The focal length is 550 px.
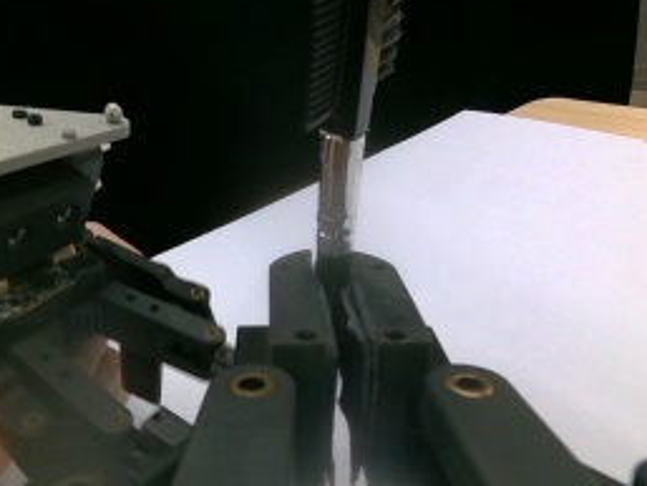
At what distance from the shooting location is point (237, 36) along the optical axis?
80.6 cm

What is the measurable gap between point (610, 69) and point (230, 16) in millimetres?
868

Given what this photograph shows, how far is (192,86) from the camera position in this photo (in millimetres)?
791

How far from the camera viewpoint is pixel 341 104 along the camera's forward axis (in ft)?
0.255

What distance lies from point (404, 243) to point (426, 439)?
0.324 m

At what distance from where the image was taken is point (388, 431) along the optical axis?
3.07 inches

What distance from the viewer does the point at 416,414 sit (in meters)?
0.076

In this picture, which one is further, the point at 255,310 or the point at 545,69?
the point at 545,69

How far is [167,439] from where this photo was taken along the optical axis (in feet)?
0.466

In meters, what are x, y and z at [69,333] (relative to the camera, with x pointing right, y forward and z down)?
(-0.090, 0.186, 0.032)

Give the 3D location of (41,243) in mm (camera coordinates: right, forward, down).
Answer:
(-95, 176, 0)

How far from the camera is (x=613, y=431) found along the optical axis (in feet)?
0.750

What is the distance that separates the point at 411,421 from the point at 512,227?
31.9cm

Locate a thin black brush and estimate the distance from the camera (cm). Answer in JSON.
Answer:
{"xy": [338, 200], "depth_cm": 8.7}

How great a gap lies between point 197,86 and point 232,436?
79.8 cm

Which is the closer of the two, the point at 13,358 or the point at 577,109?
the point at 13,358

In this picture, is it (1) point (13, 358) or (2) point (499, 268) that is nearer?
(1) point (13, 358)

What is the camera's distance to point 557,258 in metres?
0.334
